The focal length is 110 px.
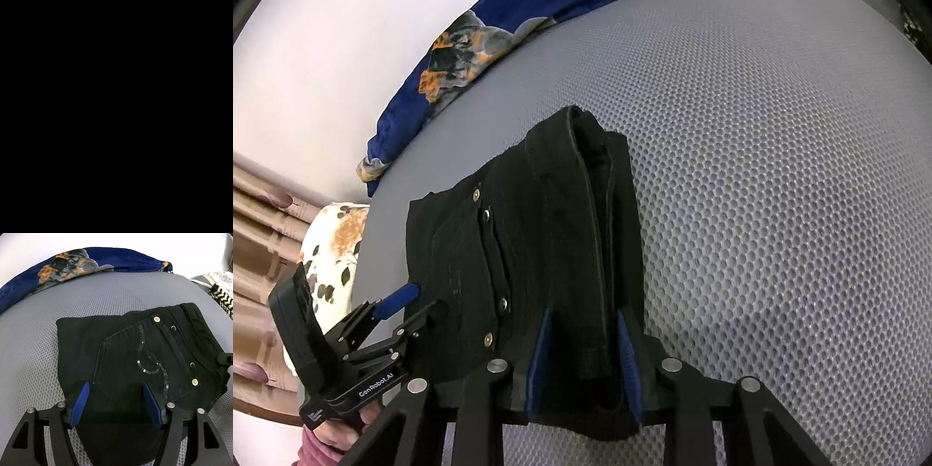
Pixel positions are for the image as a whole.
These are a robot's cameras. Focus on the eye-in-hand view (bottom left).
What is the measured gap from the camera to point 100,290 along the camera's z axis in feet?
0.915

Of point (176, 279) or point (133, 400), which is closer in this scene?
point (133, 400)

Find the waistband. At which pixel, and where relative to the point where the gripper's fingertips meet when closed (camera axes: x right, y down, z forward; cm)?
(202, 333), offset (15.0, -6.9, 1.7)

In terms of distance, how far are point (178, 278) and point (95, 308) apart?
0.503 meters

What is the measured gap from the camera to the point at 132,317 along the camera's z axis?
0.161m

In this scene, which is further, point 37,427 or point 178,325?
point 178,325

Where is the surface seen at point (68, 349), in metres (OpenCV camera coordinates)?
(-0.062, 0.000, 0.134)

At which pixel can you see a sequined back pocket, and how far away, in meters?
(132,358), 0.137 meters

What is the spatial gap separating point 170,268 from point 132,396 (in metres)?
0.662

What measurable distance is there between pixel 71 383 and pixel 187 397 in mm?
149

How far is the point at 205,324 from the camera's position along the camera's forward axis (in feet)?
0.487

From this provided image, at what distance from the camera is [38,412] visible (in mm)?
60

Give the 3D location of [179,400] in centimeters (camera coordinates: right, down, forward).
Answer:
(8.0, 6.3, 11.2)

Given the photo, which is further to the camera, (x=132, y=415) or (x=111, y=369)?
(x=111, y=369)

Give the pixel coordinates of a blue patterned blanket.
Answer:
[79, 267]

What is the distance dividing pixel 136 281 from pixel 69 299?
232 millimetres

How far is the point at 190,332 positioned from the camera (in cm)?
15.0

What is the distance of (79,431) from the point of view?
97 millimetres

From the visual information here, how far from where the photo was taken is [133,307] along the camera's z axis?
23.9 cm

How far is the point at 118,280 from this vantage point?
32.2 centimetres
